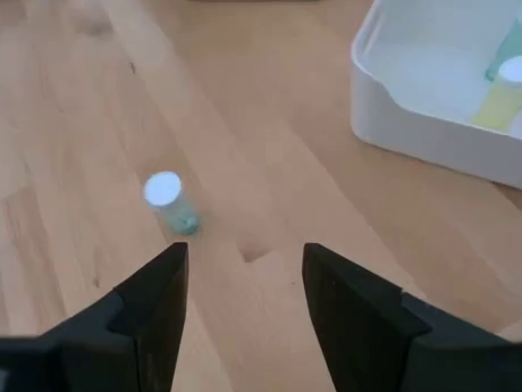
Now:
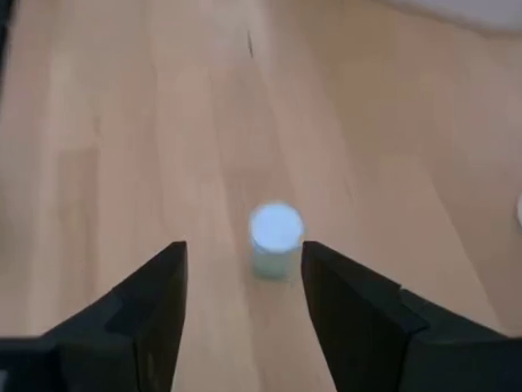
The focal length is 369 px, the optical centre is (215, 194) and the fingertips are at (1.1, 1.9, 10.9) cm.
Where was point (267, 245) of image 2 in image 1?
[160, 203]
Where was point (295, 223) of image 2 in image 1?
[175, 180]
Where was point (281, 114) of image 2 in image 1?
[167, 109]
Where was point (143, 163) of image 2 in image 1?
[71, 184]
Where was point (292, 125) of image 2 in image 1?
[176, 115]
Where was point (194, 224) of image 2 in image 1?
[123, 218]
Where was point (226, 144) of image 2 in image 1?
[130, 147]
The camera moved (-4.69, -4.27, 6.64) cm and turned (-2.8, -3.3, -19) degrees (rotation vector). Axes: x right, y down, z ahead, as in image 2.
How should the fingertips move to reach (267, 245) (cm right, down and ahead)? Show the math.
Match in image 1: (160, 203)
Lens distortion: small
Corrected for the turn = (160, 203) rotated by (2.8, 3.3, 19) degrees = (184, 170)
Parallax in x = 184 - 267 = -83 px
Pixels from centre = 184 - 215 = -31 px
Depth = (focal length * move right - pixels from centre * move ahead) / parallax = (369 * (-4.69) - (-31) * 6.64) / (-83) = (-1730.61 - (-205.84)) / (-83) = -1524.77 / (-83) = 18.4 cm
Right of the camera = (x - centre x) * depth / focal length = (267 - 215) * 18.4 / 369 = 2.6 cm
Down from the camera = (y - centre y) * depth / focal length = (245 - 194) * 18.4 / 369 = 2.5 cm
From the fingertips = (right, down, depth) - fingertips = (2.6, 2.5, 18.4) - (1.1, 1.9, 10.9) = (1.5, 0.6, 7.5) cm
If I closed now, would that point be between the fingertips? no
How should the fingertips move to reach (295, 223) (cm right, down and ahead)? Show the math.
Match in image 1: (175, 180)
Lens distortion: small
Corrected for the turn = (175, 180) rotated by (2.8, 3.3, 19) degrees = (206, 154)
Parallax in x = 206 - 295 = -89 px
Pixels from centre = 206 - 215 = -9 px
Depth = (focal length * move right - pixels from centre * move ahead) / parallax = (369 * (-4.69) - (-9) * 6.64) / (-89) = (-1730.61 - (-59.76)) / (-89) = -1670.85 / (-89) = 18.8 cm
Right of the camera = (x - centre x) * depth / focal length = (295 - 215) * 18.8 / 369 = 4.1 cm
Down from the camera = (y - centre y) * depth / focal length = (223 - 194) * 18.8 / 369 = 1.5 cm
From the fingertips = (right, down, depth) - fingertips = (4.1, 1.5, 18.8) - (1.1, 1.9, 10.9) = (3.0, -0.4, 7.9) cm
If I closed now, would that point be between the fingertips? no
